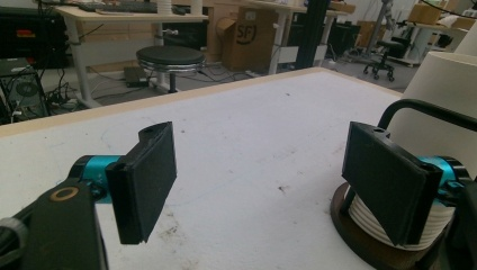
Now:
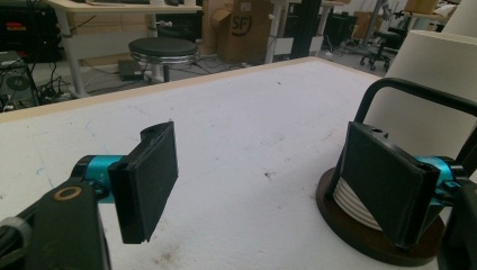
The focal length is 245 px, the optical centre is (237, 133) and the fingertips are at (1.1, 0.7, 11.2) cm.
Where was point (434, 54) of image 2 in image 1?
[451, 77]
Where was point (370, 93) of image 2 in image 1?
[390, 113]
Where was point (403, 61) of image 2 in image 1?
[421, 83]
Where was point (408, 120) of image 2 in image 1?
[427, 141]
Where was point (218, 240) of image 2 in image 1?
[237, 255]
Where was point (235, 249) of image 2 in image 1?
[254, 265]
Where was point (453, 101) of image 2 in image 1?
[469, 123]
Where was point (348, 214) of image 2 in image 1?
[365, 231]
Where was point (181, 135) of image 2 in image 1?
[194, 147]
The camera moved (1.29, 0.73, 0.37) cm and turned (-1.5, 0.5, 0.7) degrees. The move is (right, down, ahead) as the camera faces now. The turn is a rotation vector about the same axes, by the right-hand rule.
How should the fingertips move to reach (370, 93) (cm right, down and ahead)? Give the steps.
Same point in image 1: (390, 113)
Lens distortion: small
Without the rotation = (390, 113) rotated by (1.5, -0.5, -0.7) degrees = (387, 105)
Shift in x = 387 - 370 = 17 px
Pixels from centre = 387 - 237 = 150 px
Depth = (focal length * move right - pixels from centre * move ahead) / shift = (245 * 1.29 - 150 * 0.37) / 17 = (316.05 - 55.5) / 17 = 260.55 / 17 = 15.3 cm
Right of the camera = (x - centre x) * depth / focal length = (370 - 237) * 15.3 / 245 = 8.3 cm
Down from the camera = (y - centre y) * depth / focal length = (93 - 133) * 15.3 / 245 = -2.5 cm
From the fingertips = (right, down, depth) - fingertips = (8.3, -2.5, 15.3) - (1.1, 0.7, 11.2) = (7.2, -3.2, 4.1) cm
If I closed now, would that point be between the fingertips? no
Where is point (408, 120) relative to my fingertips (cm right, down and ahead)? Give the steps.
Same point in image 1: (427, 141)
Lens distortion: small
Without the rotation = (427, 141) rotated by (1.5, -0.5, -0.7) degrees = (424, 132)
Shift in x = 424 - 408 = 16 px
Pixels from centre = 424 - 237 = 187 px
Depth = (focal length * move right - pixels from centre * move ahead) / shift = (245 * 1.29 - 187 * 0.37) / 16 = (316.05 - 69.19) / 16 = 246.86 / 16 = 15.4 cm
Right of the camera ~ 10.9 cm
Down from the camera ~ -0.8 cm
From the fingertips = (right, down, depth) - fingertips = (10.9, -0.8, 15.4) - (1.1, 0.7, 11.2) = (9.8, -1.5, 4.2) cm
If I closed now, would that point be between the fingertips? no
